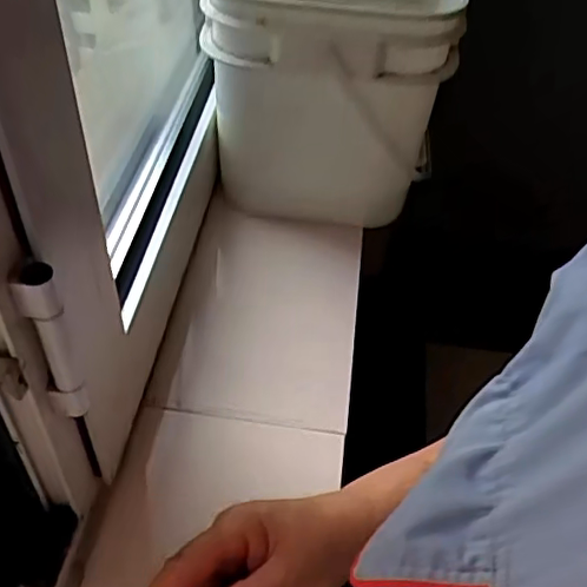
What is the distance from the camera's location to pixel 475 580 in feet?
0.832

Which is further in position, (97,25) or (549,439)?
(97,25)

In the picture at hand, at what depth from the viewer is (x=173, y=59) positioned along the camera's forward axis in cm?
64.8

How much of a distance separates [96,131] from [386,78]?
0.943 ft

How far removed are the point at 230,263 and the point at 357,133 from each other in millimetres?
201

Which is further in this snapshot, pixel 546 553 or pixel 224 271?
pixel 224 271

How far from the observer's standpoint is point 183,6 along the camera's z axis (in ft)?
1.913

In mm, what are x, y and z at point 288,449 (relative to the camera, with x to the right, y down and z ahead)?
(-4, 111, 490)

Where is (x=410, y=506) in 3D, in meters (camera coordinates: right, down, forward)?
(0.048, 0.087, 0.282)

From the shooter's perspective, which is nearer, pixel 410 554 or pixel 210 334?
pixel 410 554

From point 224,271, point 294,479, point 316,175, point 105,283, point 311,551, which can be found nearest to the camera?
point 311,551

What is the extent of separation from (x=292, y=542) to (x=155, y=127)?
36.8cm

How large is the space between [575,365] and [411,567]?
0.338 feet

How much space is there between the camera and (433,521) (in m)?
0.272

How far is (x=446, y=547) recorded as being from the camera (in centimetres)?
26.5

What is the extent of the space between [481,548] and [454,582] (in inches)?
0.65

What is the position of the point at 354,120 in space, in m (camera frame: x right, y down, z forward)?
(0.047, -0.136, 0.551)

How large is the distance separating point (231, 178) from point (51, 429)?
1.205 ft

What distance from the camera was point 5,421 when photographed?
0.340 meters

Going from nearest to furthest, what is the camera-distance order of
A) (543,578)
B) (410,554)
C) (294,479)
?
(543,578) → (410,554) → (294,479)

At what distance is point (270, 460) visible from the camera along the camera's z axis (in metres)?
0.492

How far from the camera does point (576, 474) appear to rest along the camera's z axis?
0.805 feet

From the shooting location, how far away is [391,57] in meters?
0.514
